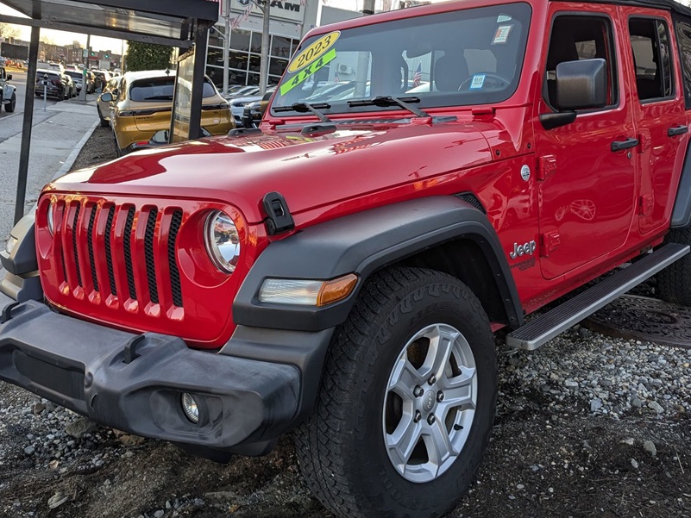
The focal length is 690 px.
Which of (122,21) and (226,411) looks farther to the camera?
(122,21)

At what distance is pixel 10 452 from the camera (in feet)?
10.2

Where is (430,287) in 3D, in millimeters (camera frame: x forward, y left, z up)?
(2360, -290, -97)

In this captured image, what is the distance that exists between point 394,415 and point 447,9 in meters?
2.12

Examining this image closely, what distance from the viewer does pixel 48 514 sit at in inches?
104

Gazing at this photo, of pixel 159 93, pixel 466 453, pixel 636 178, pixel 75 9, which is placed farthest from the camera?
pixel 159 93

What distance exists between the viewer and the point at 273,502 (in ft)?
8.85

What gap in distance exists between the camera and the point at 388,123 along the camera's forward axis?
3.16m

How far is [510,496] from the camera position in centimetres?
273

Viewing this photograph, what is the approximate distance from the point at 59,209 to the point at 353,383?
4.45 feet

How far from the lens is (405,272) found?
237 centimetres

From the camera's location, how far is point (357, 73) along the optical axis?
12.1 ft

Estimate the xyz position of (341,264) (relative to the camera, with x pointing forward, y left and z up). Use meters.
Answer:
(2.07, 0.01, -0.01)

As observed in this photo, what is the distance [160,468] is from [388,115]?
187cm

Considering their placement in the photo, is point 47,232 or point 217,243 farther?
point 47,232

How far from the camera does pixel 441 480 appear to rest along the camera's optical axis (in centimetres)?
249

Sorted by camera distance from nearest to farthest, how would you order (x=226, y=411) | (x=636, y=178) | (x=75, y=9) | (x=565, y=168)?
(x=226, y=411) → (x=565, y=168) → (x=636, y=178) → (x=75, y=9)

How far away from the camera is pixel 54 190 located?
272 cm

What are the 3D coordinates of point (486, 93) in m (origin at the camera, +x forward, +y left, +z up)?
(3.12, -0.65, 0.76)

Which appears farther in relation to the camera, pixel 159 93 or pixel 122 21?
pixel 159 93

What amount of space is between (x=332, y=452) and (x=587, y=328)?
9.69 feet

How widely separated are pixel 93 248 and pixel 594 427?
7.79ft

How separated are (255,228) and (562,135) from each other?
5.71ft
